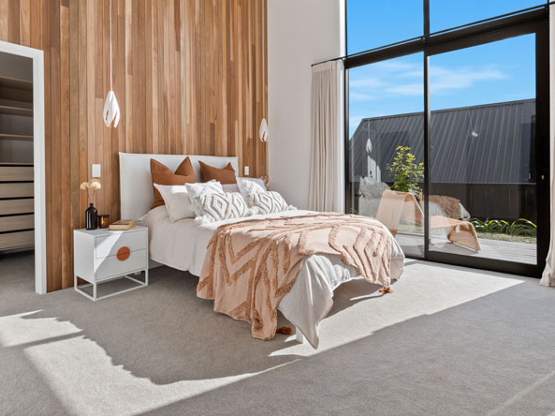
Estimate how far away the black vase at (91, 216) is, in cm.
327.1
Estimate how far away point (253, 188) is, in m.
4.295
